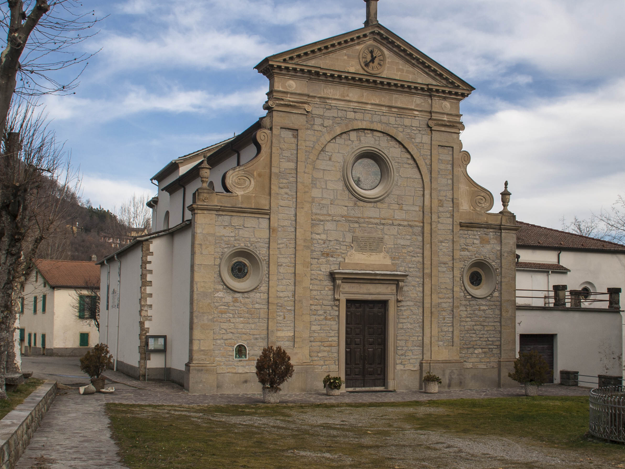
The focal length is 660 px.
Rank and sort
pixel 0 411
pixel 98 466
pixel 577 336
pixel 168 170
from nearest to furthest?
pixel 98 466, pixel 0 411, pixel 577 336, pixel 168 170

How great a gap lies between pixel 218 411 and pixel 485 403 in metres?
7.72

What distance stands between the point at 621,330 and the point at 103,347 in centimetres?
2011

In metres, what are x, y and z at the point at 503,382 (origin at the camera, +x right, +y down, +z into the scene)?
(6.82, 5.28, 22.84)

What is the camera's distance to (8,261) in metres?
15.4

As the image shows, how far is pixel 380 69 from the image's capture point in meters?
23.1

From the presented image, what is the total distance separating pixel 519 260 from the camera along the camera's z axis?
30661 mm

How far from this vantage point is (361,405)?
18.1 meters

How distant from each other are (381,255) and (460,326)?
3856 millimetres

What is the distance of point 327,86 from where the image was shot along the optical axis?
74.1ft

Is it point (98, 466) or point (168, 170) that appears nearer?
point (98, 466)

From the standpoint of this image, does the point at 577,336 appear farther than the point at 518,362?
Yes

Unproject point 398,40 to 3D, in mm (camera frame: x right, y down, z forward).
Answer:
(3013, -6740, 23058)

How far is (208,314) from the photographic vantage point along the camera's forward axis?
20.4m

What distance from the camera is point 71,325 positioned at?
5185 centimetres

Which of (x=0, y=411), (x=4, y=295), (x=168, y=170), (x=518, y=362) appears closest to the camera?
(x=0, y=411)

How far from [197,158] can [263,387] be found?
53.7ft

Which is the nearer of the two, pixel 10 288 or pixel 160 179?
pixel 10 288

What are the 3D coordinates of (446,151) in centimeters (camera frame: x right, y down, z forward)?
(483, -298, 2357)

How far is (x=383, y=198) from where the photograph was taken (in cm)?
2263

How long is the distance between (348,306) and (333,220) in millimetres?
2914

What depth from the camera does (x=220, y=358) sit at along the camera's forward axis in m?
20.4

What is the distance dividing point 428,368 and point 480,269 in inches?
163
